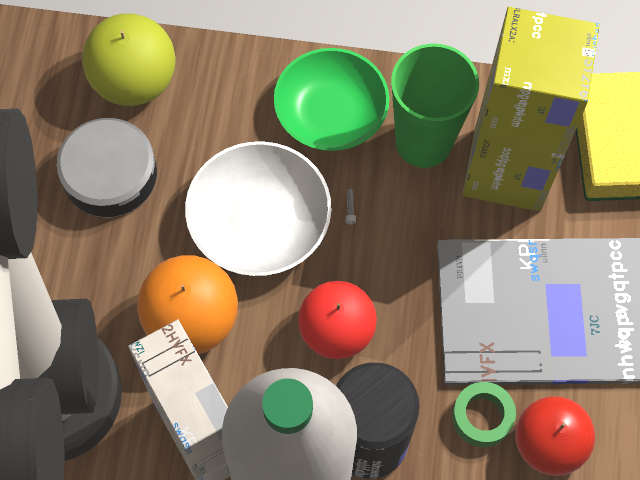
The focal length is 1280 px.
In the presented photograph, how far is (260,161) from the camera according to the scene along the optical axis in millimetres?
1142

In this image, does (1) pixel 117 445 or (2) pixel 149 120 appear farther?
(2) pixel 149 120

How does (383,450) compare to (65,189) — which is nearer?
(383,450)

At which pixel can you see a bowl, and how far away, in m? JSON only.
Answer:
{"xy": [258, 208], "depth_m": 1.139}

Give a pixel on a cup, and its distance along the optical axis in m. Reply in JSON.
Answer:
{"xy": [433, 95], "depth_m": 1.139}

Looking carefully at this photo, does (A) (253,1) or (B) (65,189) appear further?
(A) (253,1)

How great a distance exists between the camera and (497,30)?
2.100 metres

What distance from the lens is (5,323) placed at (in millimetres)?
735

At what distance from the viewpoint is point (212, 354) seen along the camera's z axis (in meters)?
1.092

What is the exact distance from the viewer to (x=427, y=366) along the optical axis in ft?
3.576

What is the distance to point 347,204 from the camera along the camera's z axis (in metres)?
1.139

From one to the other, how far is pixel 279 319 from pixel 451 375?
15.5 centimetres

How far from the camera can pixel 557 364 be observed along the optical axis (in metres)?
1.081

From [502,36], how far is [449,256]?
0.738 ft

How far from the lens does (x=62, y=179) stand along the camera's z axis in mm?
1116

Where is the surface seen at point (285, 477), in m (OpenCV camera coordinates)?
(-0.022, 0.148, 0.800)

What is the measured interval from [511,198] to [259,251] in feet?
0.745

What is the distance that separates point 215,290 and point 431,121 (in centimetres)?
22.4

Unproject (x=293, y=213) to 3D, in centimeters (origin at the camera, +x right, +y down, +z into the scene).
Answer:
(-2.4, -2.4, 113.7)
